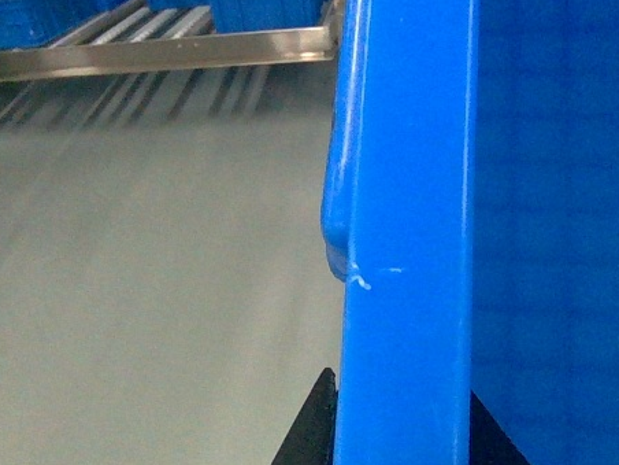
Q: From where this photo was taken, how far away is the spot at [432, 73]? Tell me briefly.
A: Around 7.5 cm.
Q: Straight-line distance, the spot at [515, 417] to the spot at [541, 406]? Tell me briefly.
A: It comes to 1.1 cm.
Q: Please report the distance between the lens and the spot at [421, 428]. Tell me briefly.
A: That's 6.3 cm.
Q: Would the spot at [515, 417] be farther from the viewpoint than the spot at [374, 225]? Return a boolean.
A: True
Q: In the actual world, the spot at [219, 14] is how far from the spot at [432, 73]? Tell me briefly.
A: About 185.4 cm apart.
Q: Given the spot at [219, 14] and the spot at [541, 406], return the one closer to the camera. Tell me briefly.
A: Closer: the spot at [541, 406]
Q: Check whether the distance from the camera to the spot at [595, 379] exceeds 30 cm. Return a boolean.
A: False
